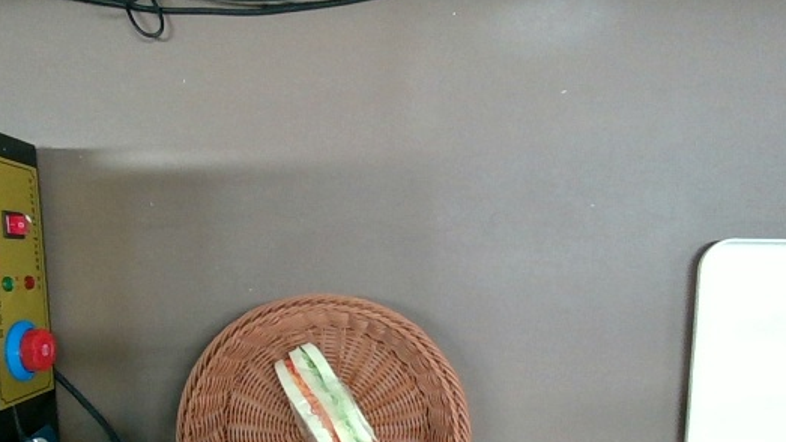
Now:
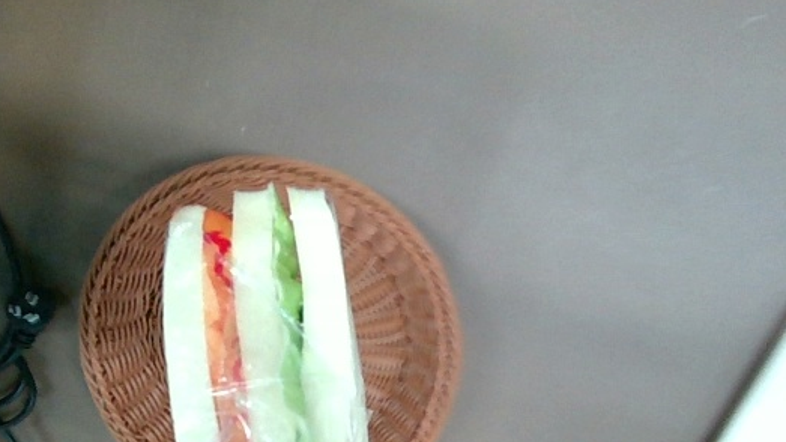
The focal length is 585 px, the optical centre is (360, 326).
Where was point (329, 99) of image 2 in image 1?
[303, 247]
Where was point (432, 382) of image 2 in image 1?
[450, 416]
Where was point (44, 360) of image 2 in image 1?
out of view
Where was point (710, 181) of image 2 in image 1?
[588, 200]
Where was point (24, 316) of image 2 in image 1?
out of view
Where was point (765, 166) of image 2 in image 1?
[621, 176]
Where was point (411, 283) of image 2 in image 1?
[406, 350]
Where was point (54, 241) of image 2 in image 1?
[142, 416]
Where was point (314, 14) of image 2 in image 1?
[273, 196]
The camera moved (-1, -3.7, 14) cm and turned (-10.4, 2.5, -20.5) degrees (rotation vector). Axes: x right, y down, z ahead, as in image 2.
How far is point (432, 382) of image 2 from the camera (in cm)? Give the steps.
Match in image 1: (450, 416)
Lens distortion: small
Corrected for the turn = (450, 416) rotated by (10.4, -2.5, 20.5) degrees = (406, 332)
Parallax in y = 332 - 382 = -50 px
Pixels from centre = 332 - 326 = 6 px
Depth = (focal length * move down - pixels from centre * move ahead) / parallax = (585 * (-3.7) - 6 * 14) / (-50) = (-2164.5 - 84) / (-50) = -2248.5 / (-50) = 45.0 cm
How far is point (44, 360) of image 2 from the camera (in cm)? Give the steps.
Match in image 1: out of view, so can't triangulate
Depth by eye ~ 51.1 cm
